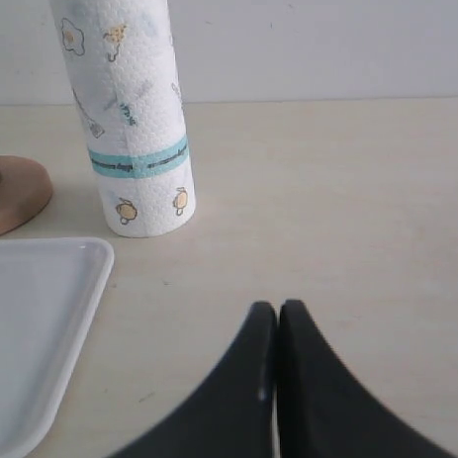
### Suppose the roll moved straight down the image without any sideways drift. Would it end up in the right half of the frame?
No.

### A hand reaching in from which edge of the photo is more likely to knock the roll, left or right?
Left.

